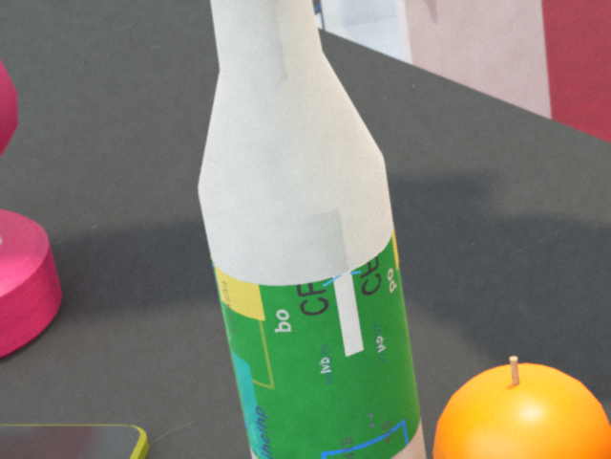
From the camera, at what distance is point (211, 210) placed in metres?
0.523

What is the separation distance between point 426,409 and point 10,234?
21.9cm

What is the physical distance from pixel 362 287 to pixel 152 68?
1.620 ft

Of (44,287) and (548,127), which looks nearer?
(44,287)

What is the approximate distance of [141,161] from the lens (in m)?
0.885

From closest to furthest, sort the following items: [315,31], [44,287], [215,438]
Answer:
[315,31], [215,438], [44,287]

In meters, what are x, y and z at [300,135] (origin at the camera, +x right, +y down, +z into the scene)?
(-0.002, -0.028, 0.505)

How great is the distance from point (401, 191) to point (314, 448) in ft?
0.918

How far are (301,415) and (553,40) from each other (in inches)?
102.60

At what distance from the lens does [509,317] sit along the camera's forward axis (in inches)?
27.50

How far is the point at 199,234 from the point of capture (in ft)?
2.636

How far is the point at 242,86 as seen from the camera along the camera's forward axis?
1.658ft

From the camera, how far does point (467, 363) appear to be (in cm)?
67.3

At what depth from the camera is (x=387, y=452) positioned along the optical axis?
0.558m

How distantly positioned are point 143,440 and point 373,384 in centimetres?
13.8

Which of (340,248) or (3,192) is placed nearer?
(340,248)

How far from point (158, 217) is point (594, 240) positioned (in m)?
0.217

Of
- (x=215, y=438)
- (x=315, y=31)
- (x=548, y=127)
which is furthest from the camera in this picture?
(x=548, y=127)

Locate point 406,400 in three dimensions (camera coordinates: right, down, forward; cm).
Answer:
(3.4, 5.7, 55.9)

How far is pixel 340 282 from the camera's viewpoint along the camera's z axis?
522 mm

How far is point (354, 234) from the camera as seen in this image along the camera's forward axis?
51.8cm

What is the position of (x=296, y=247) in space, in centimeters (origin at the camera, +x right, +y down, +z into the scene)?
(-0.3, 0.5, 51.3)
